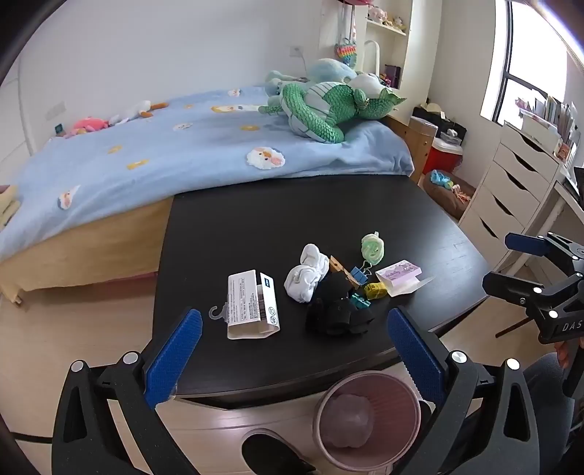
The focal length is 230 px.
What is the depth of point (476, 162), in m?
1.20
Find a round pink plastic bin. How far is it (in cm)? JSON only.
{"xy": [394, 401], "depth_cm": 36.8}
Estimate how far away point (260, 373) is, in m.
0.21
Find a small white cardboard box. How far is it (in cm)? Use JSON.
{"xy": [252, 309], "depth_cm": 21.7}
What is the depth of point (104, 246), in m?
0.43
